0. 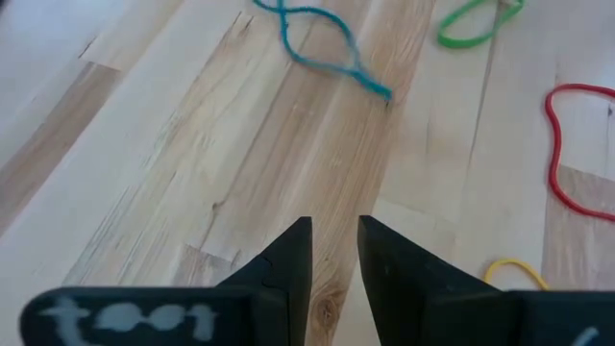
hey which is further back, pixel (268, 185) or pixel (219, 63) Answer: Ranking pixel (268, 185) and pixel (219, 63) by depth, the farther comes out as pixel (219, 63).
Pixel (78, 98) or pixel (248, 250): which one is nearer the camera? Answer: Of pixel (78, 98) and pixel (248, 250), the shallower in depth is pixel (248, 250).
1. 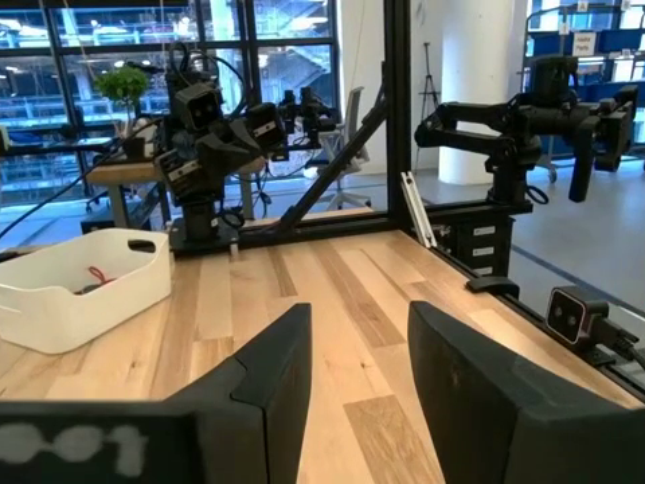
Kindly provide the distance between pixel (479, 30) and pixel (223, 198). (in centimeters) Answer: The distance of pixel (479, 30) from pixel (223, 198) is about 374.6 cm.
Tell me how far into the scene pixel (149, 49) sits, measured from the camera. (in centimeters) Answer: The distance from the camera to pixel (149, 49) is 404.0 cm.
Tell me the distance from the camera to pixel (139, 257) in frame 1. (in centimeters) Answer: The distance from the camera to pixel (139, 257) in frame 1 is 62.7 cm.
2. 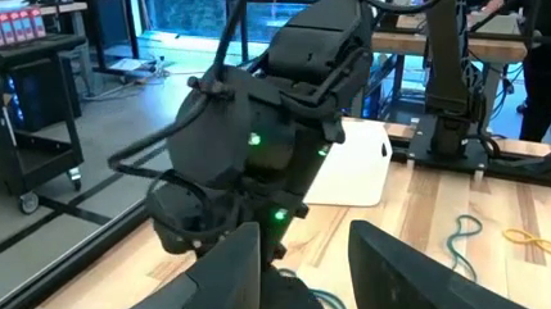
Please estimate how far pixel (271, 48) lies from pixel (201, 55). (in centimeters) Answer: The straight-line distance between pixel (271, 48) and pixel (201, 55) is 508.8 cm.
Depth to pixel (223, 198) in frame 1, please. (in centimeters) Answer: The photo places pixel (223, 198) in frame 1 at a depth of 75.1 cm.
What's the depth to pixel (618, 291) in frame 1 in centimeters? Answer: The camera is separated from pixel (618, 291) in frame 1 by 235.4 cm.
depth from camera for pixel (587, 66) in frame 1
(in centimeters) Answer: The depth of pixel (587, 66) in frame 1 is 433.3 cm.
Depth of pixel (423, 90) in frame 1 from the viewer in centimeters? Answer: The z-distance from the camera to pixel (423, 90) in frame 1 is 477.6 cm.
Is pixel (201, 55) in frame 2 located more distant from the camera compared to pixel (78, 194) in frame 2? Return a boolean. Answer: true
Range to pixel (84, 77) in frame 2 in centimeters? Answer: From the lens, pixel (84, 77) in frame 2 is about 374.3 cm away.
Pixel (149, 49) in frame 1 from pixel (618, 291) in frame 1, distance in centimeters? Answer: Pixel (149, 49) in frame 1 and pixel (618, 291) in frame 1 are 418.2 cm apart.
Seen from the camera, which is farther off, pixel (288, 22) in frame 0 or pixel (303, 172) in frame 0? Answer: Seen from the camera, of pixel (288, 22) in frame 0 and pixel (303, 172) in frame 0 the further one is pixel (288, 22) in frame 0.
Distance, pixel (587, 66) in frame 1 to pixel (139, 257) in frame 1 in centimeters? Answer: Pixel (587, 66) in frame 1 and pixel (139, 257) in frame 1 are 504.8 cm apart.
